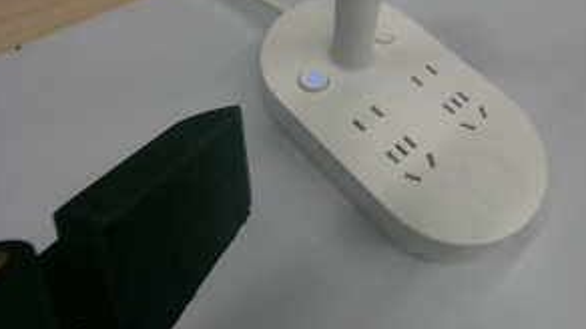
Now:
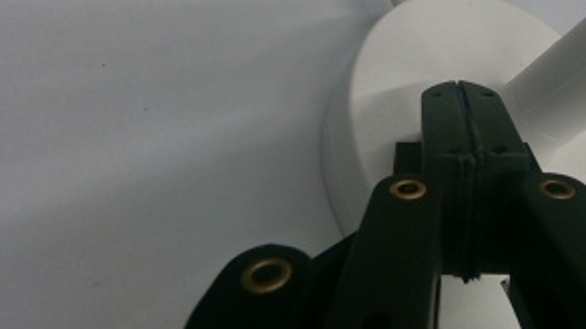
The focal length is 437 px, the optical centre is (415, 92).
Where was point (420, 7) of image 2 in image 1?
[288, 16]
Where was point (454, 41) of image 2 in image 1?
[310, 26]
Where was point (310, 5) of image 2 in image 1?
[240, 37]
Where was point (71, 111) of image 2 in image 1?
[144, 124]
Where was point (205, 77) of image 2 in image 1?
[198, 90]
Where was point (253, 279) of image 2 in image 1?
on the gripper
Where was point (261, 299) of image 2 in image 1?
on the gripper
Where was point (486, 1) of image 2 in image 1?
out of view
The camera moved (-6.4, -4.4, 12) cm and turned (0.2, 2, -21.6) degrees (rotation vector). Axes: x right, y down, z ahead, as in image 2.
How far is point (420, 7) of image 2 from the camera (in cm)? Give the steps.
In image 1: (288, 16)
Lens distortion: small
Without the rotation = (288, 16) rotated by (-0.2, -2, 21.6) degrees = (309, -28)
Disparity in x = 309 - 420 = -111 px
Pixels from centre = 309 - 415 = -106 px
Depth = (focal length × move right - pixels from centre × move ahead) / disparity = (437 × (-6.4) - (-106) × 12) / (-111) = (-2796.8 - (-1272)) / (-111) = -1524.8 / (-111) = 13.7 cm
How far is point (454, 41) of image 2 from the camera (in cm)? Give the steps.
In image 1: (310, 26)
Lens distortion: small
Without the rotation = (310, 26) rotated by (-0.2, -2, 21.6) degrees = (326, -10)
Disparity in x = 326 - 454 = -128 px
Pixels from centre = 326 - 415 = -89 px
Depth = (focal length × move right - pixels from centre × move ahead) / disparity = (437 × (-6.4) - (-89) × 12) / (-128) = (-2796.8 - (-1068)) / (-128) = -1728.8 / (-128) = 13.5 cm
